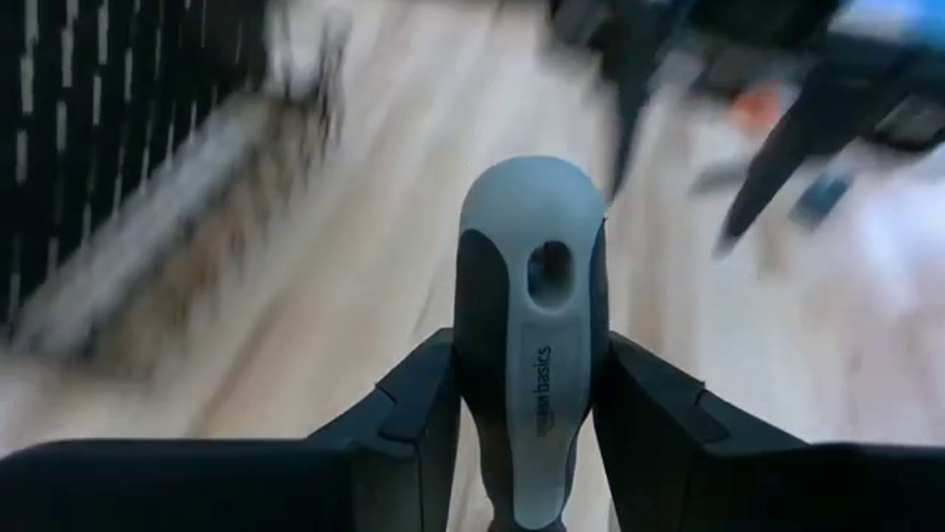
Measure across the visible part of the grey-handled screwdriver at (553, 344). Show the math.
Physical size ~ 2.8 cm
Endpoints: (455, 344), (607, 344)
Size in pixels = 607 - 455 = 152 px
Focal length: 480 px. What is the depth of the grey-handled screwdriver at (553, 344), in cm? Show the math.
Depth = focal length * physical size / size in pixels = 480 * 2.8 / 152 = 8.8 cm
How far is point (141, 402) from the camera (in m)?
0.246
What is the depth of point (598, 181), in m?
0.365
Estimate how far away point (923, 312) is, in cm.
31.3
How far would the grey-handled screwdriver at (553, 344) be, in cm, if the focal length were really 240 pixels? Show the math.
Depth = focal length * physical size / size in pixels = 240 * 2.8 / 152 = 4.4 cm
